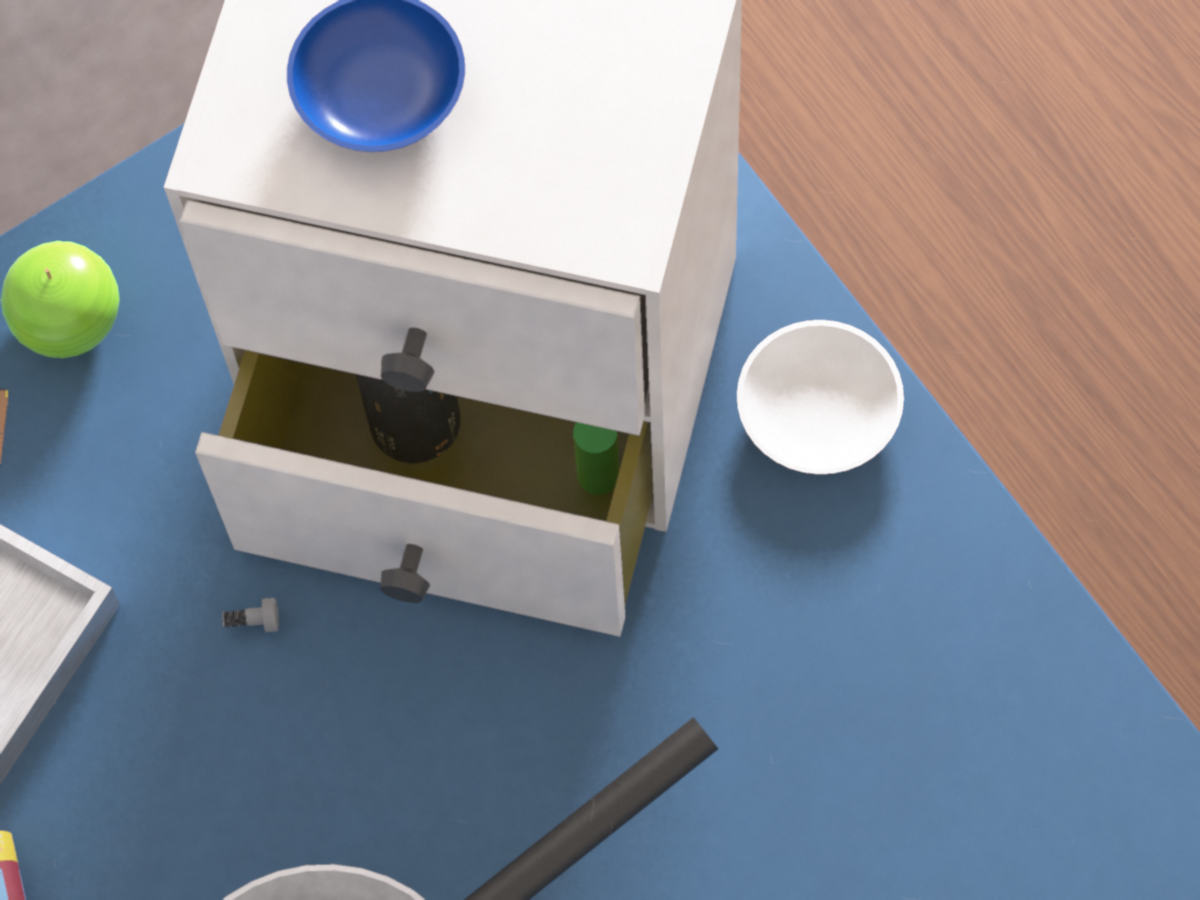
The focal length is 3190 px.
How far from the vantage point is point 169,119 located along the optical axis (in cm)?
243.8

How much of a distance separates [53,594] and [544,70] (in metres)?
0.470

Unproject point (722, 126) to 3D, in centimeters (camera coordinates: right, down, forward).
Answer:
(6.3, -16.7, 165.0)

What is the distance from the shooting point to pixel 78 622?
1.793 m

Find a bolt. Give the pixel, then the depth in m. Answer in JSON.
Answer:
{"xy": [254, 616], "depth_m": 1.807}

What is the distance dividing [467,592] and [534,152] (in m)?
0.334

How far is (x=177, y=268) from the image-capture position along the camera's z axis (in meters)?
1.904

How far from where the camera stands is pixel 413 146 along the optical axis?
1556mm

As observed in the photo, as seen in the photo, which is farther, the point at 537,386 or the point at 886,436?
the point at 886,436

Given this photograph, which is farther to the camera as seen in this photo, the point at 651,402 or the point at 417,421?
the point at 417,421

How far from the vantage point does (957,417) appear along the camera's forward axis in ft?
8.723

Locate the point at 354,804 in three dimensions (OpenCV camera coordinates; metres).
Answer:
(-0.137, 0.198, 1.780)

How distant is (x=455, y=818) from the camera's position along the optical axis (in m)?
1.775

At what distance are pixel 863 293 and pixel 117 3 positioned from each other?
0.741 meters

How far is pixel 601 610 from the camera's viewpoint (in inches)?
69.55

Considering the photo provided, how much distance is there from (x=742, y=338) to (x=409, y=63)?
0.377 m

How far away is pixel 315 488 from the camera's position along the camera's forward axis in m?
1.693

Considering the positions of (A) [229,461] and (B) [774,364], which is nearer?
(A) [229,461]

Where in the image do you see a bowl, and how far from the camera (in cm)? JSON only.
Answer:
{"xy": [375, 73], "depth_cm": 156.7}
